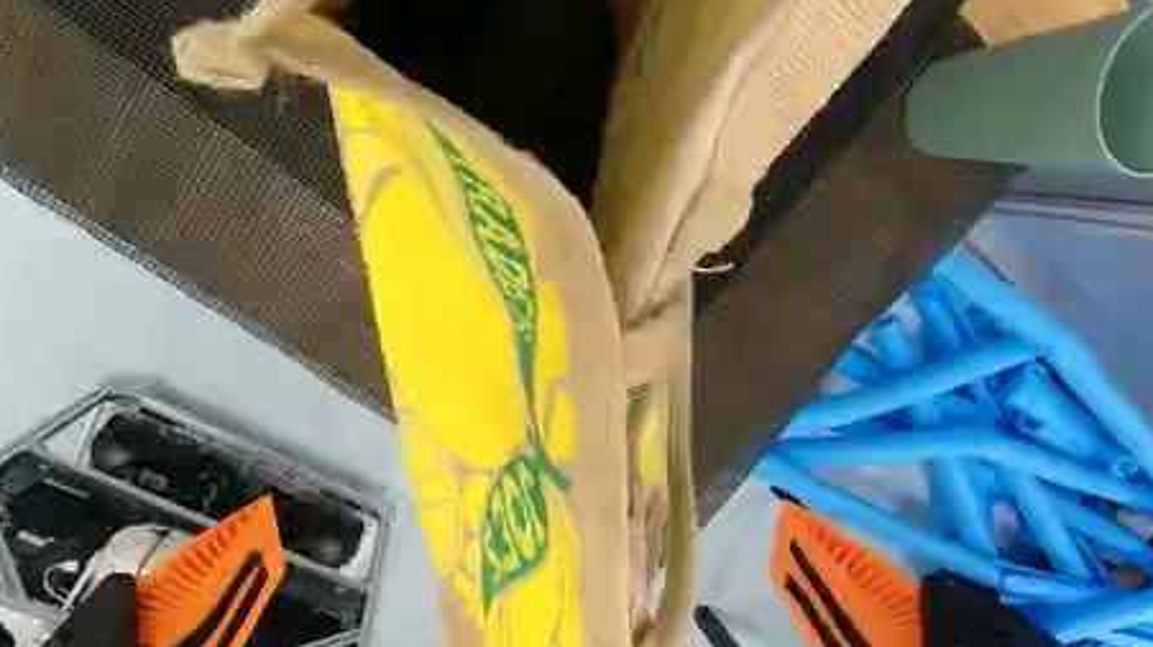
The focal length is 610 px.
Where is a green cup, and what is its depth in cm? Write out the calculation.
Location: (1126, 93)
Opposite edges: (1057, 31), (1094, 172)
Apparent size = √((1094 − 1057)² + (172 − 31)²) = 146 px
Physical size ≈ 8.2 cm
Depth = focal length × physical size ÷ apparent size = 610 × 8.2 ÷ 146 = 34.3 cm
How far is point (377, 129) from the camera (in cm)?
35.1
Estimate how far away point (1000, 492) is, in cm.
125.8
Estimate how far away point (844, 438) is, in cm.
117.5
